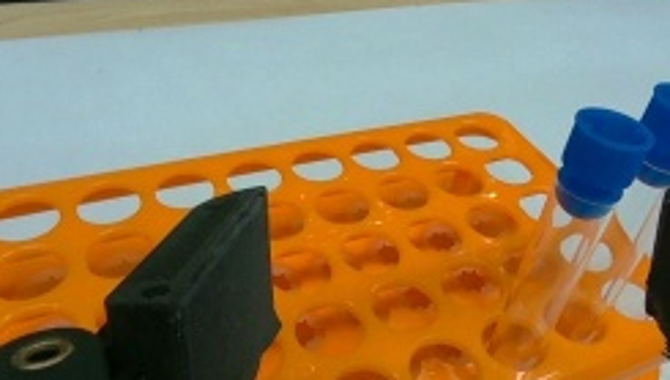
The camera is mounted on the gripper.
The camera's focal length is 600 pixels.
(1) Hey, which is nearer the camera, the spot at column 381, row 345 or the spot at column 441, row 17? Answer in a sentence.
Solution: Checking the spot at column 381, row 345 against the spot at column 441, row 17, the one with less depth is the spot at column 381, row 345.
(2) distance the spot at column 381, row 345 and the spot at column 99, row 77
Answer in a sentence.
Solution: The spot at column 381, row 345 and the spot at column 99, row 77 sit about 251 mm from each other.
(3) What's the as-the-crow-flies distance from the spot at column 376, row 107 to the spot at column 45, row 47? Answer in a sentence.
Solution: The actual distance between the spot at column 376, row 107 and the spot at column 45, row 47 is close to 191 mm.
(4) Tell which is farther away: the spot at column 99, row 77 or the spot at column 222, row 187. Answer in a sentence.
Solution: When the spot at column 99, row 77 and the spot at column 222, row 187 are compared by camera distance, the farther is the spot at column 99, row 77.
